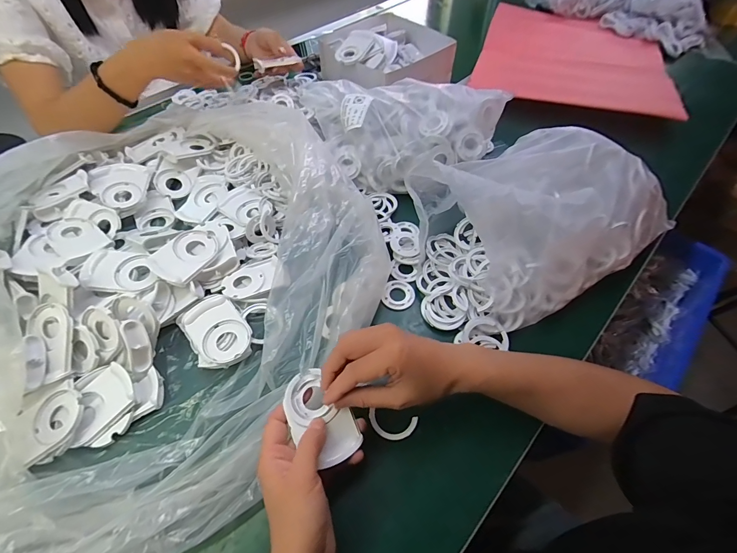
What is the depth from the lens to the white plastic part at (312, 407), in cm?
32.6
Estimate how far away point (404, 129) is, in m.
0.51
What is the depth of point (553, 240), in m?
0.40
